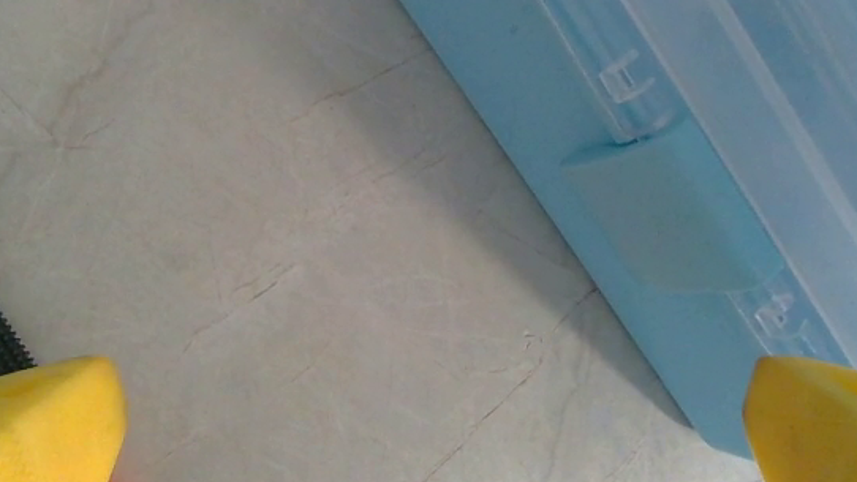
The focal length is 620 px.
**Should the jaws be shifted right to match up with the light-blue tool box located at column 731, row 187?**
Yep

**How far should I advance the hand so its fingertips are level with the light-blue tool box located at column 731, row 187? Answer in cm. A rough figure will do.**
7 cm more.

